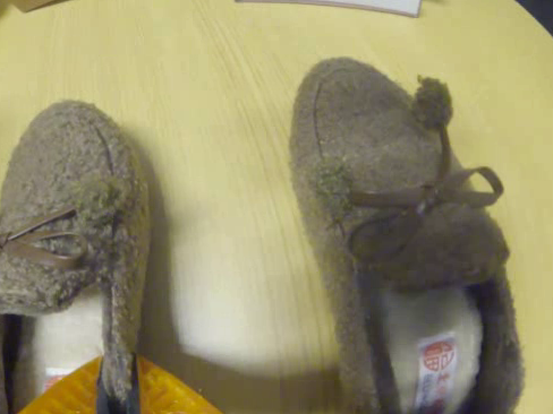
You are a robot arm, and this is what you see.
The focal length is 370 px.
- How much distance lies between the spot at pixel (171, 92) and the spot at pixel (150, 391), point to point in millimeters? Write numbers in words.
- Two hundred seven millimetres.
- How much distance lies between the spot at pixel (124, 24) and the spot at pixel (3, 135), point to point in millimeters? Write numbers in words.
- One hundred fifty-one millimetres.
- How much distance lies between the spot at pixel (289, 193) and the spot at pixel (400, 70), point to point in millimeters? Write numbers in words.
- One hundred forty-four millimetres.
